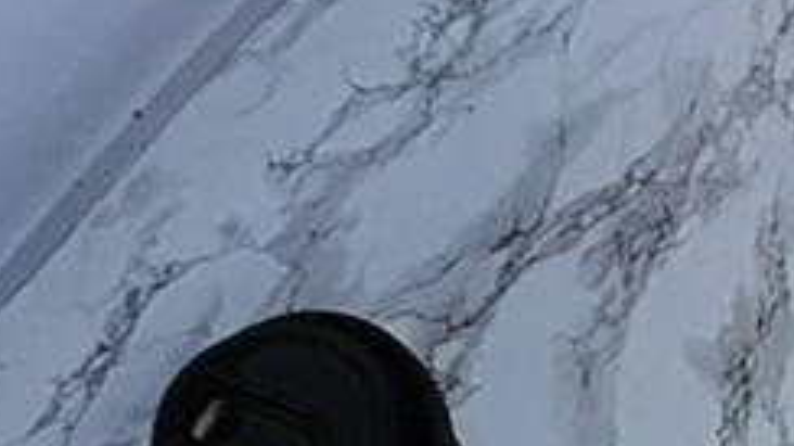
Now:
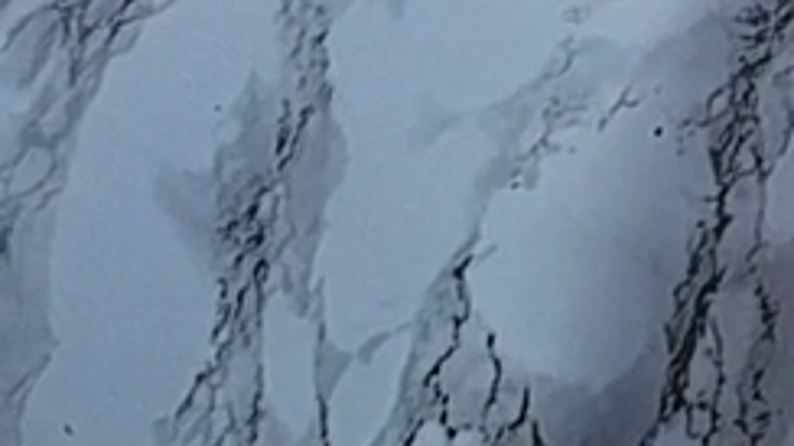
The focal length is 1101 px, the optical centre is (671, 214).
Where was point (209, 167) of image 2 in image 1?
[715, 338]
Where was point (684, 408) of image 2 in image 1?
out of view
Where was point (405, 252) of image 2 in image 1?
out of view
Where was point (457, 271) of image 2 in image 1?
out of view
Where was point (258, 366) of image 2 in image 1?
out of view
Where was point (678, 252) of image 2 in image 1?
out of view
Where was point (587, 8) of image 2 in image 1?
out of view
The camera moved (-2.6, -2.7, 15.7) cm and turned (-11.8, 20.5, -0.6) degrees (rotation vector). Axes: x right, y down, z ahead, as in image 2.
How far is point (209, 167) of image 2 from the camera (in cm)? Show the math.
In image 1: (715, 338)
Lens distortion: too large to triangulate
Estimated depth: about 22.0 cm
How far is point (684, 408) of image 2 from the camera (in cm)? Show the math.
In image 1: out of view, so can't triangulate
Estimated depth: about 22.4 cm
